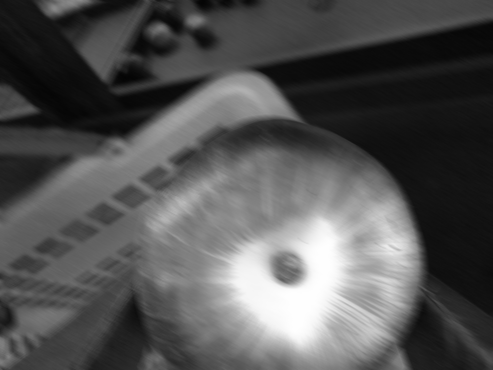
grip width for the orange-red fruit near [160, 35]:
0.083 m
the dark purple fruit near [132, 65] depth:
0.882 m
